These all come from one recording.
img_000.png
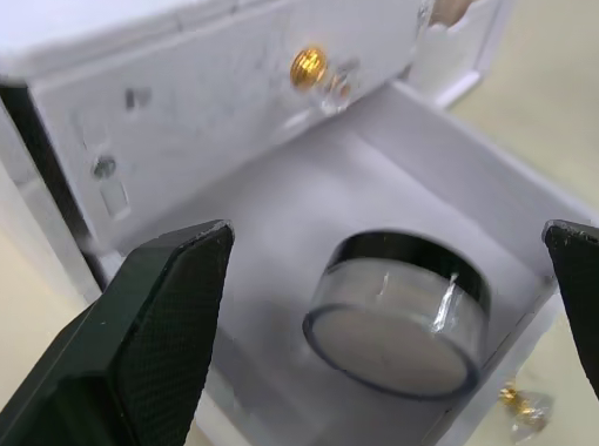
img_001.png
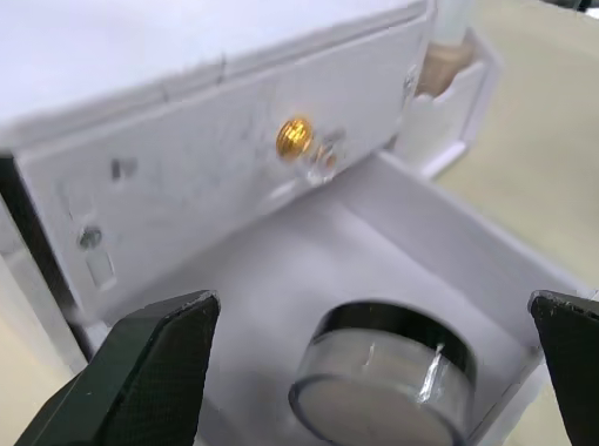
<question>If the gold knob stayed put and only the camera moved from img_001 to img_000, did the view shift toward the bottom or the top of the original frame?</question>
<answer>The bottom.</answer>
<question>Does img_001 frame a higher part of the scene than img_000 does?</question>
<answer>Yes.</answer>
